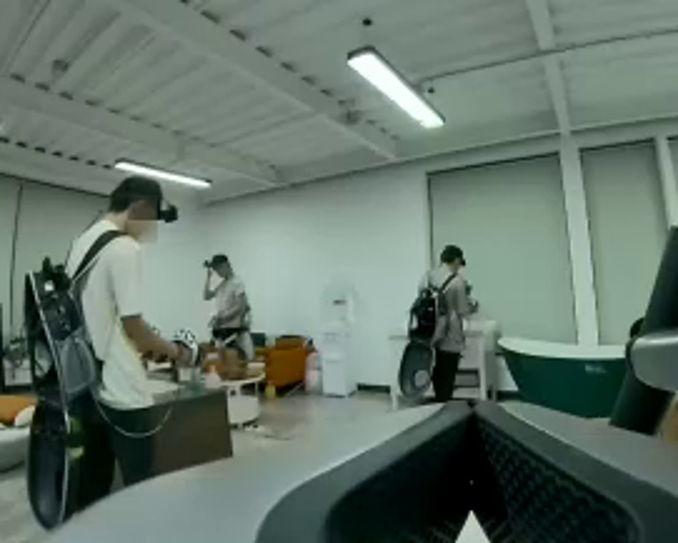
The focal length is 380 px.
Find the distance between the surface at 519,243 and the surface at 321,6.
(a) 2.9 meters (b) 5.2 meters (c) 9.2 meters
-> a
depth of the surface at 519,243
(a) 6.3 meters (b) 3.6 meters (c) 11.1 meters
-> b
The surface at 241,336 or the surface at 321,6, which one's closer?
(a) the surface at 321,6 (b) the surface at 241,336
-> a
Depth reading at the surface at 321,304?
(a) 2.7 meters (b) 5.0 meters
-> b
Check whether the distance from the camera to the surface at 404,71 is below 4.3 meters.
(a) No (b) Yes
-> b
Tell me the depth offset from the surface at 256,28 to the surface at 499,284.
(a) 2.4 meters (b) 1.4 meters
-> b
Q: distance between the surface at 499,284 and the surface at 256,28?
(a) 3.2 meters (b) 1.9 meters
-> a
